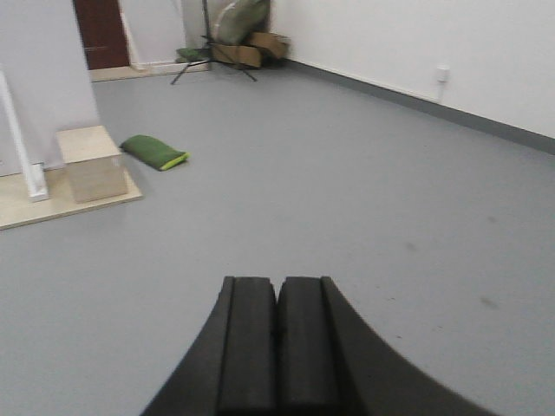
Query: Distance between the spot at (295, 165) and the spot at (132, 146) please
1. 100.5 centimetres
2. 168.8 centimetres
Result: 1
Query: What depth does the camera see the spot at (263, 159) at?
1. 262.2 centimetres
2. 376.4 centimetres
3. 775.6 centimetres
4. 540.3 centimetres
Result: 1
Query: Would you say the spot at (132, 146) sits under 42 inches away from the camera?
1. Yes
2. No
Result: 2
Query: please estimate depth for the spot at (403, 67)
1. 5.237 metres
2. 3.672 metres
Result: 2
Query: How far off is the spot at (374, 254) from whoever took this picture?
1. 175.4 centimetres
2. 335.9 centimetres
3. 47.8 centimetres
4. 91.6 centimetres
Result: 1
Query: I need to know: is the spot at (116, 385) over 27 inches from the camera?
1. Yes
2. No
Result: 1
